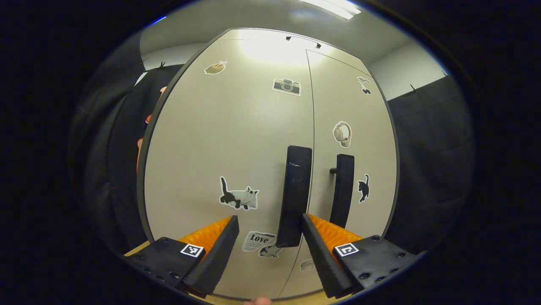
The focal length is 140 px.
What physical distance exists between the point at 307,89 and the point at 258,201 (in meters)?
0.227

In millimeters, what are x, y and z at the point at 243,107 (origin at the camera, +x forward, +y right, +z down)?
(189, -39, -80)

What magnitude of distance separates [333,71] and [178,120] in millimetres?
353

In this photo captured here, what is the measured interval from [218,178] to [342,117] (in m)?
0.235

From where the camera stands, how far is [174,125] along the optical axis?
165mm

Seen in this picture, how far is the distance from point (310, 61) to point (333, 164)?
27.4 cm

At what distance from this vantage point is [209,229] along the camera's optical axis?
9.9cm

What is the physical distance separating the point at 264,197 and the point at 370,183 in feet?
0.648

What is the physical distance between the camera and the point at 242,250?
0.488 feet

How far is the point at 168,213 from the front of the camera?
140 mm

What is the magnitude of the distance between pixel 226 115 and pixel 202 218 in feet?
0.555

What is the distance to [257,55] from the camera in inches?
8.69

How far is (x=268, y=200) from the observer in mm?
169

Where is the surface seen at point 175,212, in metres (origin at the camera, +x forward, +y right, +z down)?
(0.143, -0.135, 0.094)

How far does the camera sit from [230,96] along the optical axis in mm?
189

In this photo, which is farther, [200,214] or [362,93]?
[362,93]

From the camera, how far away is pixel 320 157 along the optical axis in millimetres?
192

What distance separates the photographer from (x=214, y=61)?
0.663ft

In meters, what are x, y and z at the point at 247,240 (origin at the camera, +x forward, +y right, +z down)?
(0.154, -0.032, 0.137)
